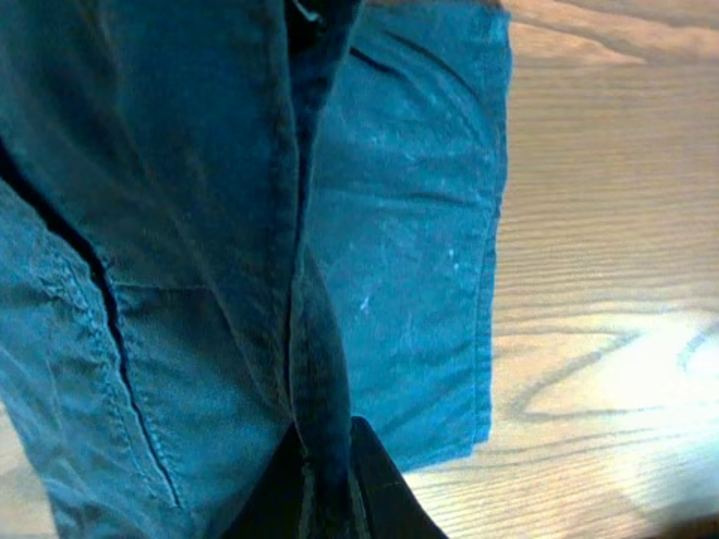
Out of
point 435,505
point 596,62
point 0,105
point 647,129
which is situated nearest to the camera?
point 0,105

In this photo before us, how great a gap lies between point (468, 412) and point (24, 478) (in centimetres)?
26.7

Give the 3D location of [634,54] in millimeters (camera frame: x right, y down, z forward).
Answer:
(165, -129, 300)

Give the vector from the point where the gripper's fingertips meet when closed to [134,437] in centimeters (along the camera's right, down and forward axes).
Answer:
(-10.3, 4.8, 13.4)

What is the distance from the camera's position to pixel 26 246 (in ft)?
0.68

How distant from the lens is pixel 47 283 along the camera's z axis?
0.21 m

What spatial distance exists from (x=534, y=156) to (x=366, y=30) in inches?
4.90

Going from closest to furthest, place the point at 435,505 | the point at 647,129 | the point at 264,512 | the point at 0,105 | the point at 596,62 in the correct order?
the point at 264,512, the point at 0,105, the point at 596,62, the point at 647,129, the point at 435,505

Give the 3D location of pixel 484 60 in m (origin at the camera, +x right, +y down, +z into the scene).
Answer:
(0.069, -0.116, 0.273)

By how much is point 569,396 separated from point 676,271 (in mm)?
115

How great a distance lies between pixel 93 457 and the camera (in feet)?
0.78

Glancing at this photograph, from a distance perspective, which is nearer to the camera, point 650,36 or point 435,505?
point 650,36

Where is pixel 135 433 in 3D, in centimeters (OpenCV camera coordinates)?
(-10.9, 8.0, 22.8)

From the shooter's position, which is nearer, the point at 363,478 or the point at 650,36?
the point at 363,478

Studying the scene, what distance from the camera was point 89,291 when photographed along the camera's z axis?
8.38 inches

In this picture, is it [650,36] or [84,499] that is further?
[650,36]

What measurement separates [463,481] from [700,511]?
24.6 centimetres

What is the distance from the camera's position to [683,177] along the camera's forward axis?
0.34 meters

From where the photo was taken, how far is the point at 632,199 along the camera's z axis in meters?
0.33

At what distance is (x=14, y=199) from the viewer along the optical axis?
20.2 centimetres

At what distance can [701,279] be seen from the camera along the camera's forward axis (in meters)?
0.36

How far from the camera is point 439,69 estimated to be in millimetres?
267

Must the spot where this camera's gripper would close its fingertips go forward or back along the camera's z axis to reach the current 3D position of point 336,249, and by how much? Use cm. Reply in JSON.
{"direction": "forward", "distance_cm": 17.6}

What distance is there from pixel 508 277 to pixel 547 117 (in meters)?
0.10

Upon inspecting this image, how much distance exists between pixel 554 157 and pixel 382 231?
11.7cm

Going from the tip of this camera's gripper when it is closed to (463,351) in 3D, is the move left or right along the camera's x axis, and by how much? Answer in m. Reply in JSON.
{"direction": "right", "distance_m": 0.073}

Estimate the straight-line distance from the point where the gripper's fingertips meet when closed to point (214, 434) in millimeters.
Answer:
158
